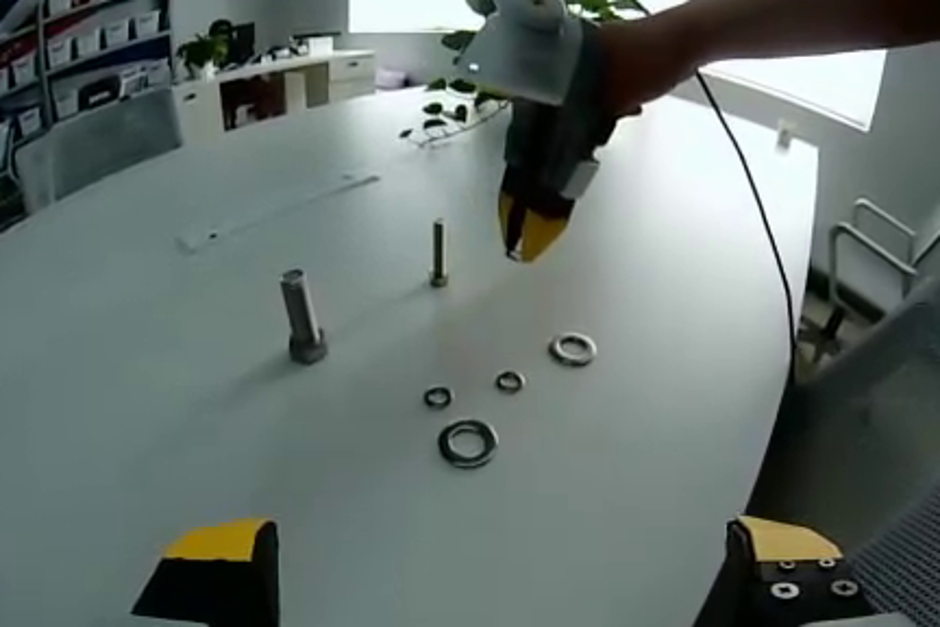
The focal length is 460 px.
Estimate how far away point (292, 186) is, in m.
0.599
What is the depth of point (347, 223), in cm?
50.4
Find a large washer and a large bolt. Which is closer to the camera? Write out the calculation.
Large washer: pixel (466, 443), depth ≈ 27.0 cm
Large bolt: pixel (301, 318), depth ≈ 29.9 cm
Depths: 27.0 < 29.9
Closer to the camera: large washer
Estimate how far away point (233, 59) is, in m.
2.411
